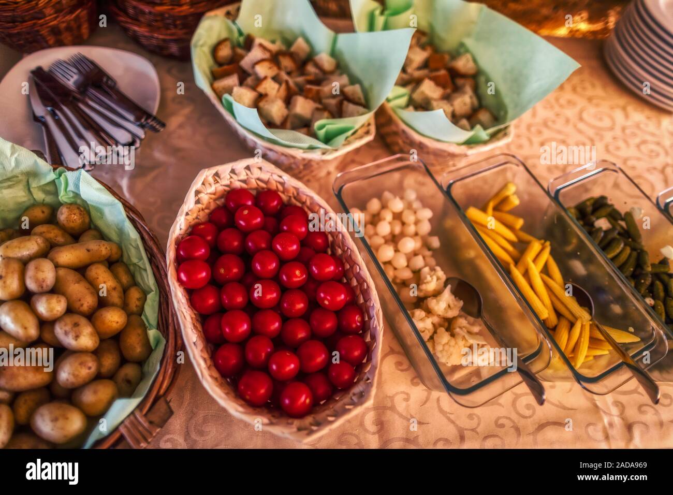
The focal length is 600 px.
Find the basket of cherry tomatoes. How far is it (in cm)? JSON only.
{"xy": [274, 300], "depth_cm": 56.7}
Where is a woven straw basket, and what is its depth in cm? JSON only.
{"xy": [191, 322], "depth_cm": 53.2}
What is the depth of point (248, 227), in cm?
59.8
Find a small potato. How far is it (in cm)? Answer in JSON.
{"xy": [79, 254], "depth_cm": 55.1}
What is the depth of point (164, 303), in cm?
55.4
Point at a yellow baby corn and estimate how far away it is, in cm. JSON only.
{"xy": [542, 295], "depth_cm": 65.7}
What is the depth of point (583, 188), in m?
0.756
